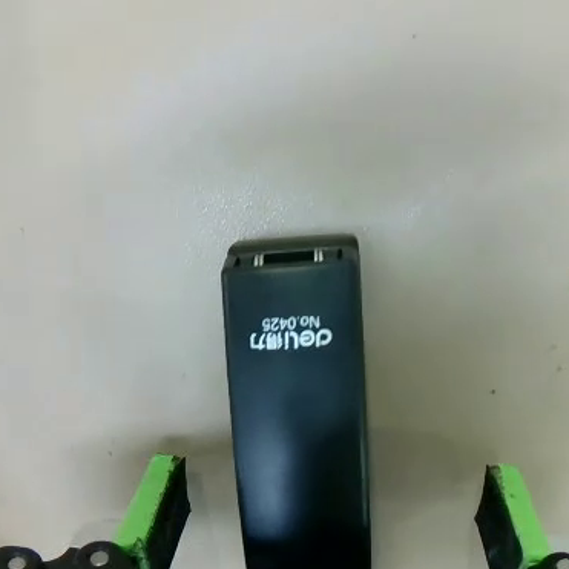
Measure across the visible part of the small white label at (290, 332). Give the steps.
Real span ≈ 1.7 cm
Edge pixels: (250, 335), (329, 330)
Span in the image = √((329 − 250)² + (335 − 330)²) = 79 px
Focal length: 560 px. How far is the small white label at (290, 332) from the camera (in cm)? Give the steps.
Depth = focal length × real span / span in the image = 560 × 1.7 / 79 = 12.1 cm
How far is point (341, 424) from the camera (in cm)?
12.1
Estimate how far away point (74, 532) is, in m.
0.171
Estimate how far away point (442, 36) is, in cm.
12.1
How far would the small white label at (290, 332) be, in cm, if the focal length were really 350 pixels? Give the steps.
Depth = focal length × real span / span in the image = 350 × 1.7 / 79 = 7.5 cm
